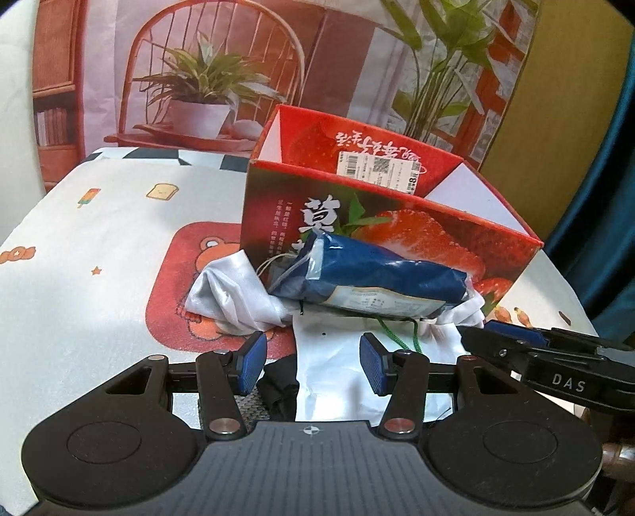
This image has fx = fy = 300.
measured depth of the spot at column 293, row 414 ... 16.3 cm
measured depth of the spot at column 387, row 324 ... 24.4 cm
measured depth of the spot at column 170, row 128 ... 55.1 cm
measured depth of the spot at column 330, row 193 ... 20.6 cm
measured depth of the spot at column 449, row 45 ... 44.8 cm
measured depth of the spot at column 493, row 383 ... 7.4 cm
